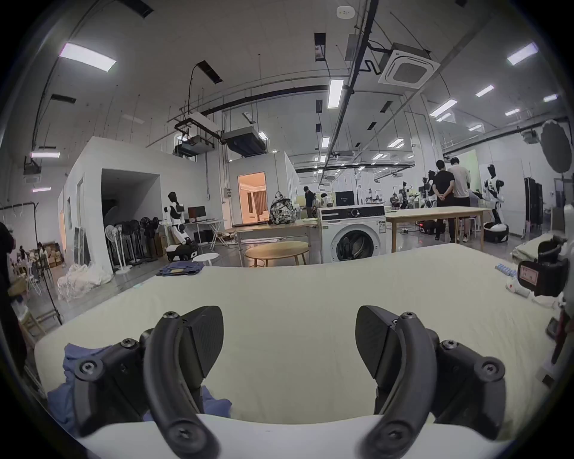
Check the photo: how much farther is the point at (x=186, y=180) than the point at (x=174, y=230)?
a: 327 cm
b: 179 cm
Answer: b: 179 cm
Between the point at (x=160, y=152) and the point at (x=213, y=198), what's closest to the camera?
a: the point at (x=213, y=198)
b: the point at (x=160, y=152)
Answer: b: the point at (x=160, y=152)
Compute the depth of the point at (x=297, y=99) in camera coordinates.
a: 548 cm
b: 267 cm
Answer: a: 548 cm
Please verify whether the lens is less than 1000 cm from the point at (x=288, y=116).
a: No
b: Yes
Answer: b: Yes
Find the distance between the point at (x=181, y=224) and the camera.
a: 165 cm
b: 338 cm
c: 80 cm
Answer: b: 338 cm
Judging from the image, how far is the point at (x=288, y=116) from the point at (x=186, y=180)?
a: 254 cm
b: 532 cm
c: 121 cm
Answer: b: 532 cm
